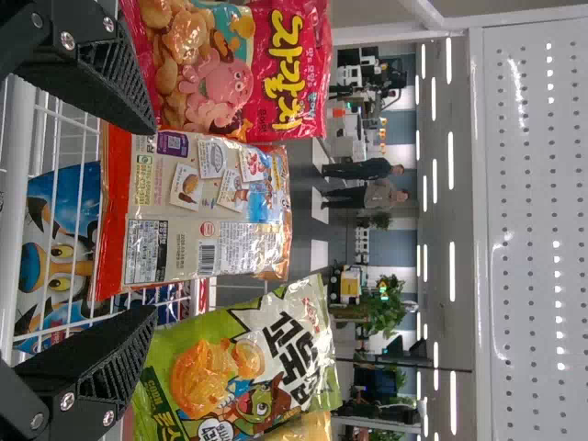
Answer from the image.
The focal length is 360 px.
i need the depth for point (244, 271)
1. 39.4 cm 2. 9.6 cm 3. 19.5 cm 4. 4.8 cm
1. 39.4 cm

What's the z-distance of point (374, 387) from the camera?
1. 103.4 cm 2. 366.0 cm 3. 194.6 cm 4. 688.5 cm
4. 688.5 cm

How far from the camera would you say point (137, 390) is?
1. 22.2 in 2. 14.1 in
2. 14.1 in

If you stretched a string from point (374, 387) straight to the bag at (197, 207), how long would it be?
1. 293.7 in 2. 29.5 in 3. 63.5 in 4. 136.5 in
1. 293.7 in

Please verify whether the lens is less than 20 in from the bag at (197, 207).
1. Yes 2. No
1. Yes

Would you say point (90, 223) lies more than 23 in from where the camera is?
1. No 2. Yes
1. No

